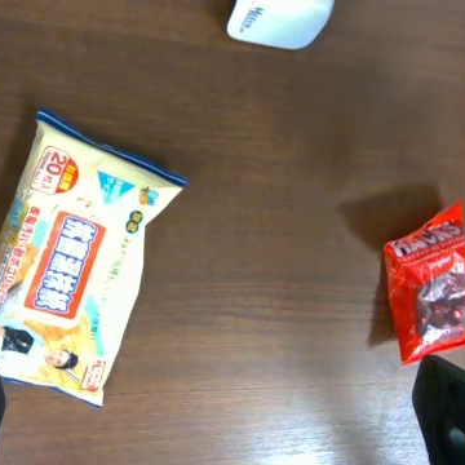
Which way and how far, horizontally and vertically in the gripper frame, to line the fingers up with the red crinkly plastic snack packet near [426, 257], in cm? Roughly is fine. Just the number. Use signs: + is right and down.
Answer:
22, 14
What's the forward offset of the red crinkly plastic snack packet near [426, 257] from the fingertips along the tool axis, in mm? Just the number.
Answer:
302
